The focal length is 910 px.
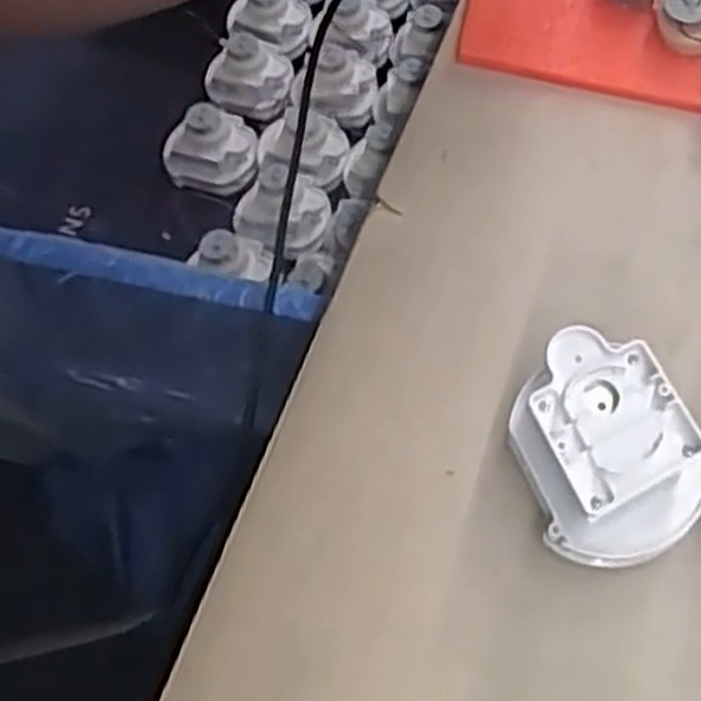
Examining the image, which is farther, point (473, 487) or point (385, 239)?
point (385, 239)

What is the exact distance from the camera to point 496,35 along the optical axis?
401 mm

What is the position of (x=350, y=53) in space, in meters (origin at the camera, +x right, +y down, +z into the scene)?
(-0.003, -0.243, 0.735)

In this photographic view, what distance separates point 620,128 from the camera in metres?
0.39

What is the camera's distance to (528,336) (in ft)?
1.17

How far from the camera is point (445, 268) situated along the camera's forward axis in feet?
1.23

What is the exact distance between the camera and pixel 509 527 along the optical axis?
13.05 inches

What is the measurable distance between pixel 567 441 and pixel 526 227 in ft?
0.36

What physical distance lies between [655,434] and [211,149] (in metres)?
0.50

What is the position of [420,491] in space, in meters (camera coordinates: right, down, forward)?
(0.027, 0.048, 0.347)

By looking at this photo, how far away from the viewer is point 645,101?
385 mm

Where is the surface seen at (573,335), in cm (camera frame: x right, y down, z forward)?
(7.4, -0.5, 30.4)

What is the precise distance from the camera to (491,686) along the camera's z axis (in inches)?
12.44

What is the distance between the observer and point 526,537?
328 millimetres

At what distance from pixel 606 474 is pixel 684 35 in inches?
7.99

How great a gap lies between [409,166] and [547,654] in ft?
0.64

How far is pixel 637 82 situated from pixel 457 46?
86 millimetres

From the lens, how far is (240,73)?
2.429 ft
